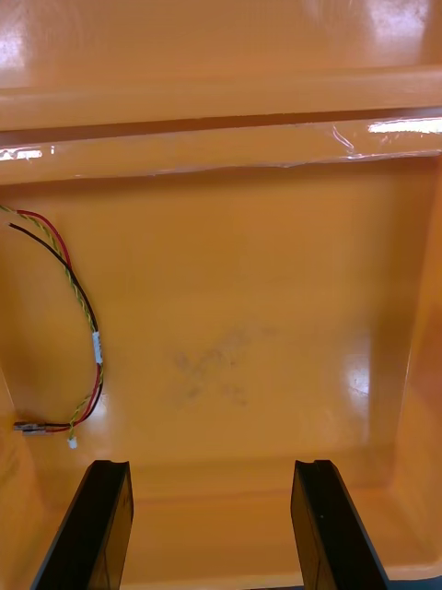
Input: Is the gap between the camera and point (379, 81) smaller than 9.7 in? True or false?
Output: True.
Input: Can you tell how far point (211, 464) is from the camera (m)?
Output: Maybe 0.299 m.
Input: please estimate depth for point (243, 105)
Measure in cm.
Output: 14.4 cm from the camera.
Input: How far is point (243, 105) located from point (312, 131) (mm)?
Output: 30 mm or so.
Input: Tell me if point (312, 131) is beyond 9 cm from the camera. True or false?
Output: True.
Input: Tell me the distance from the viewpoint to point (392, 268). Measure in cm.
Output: 24.1 cm, roughly.
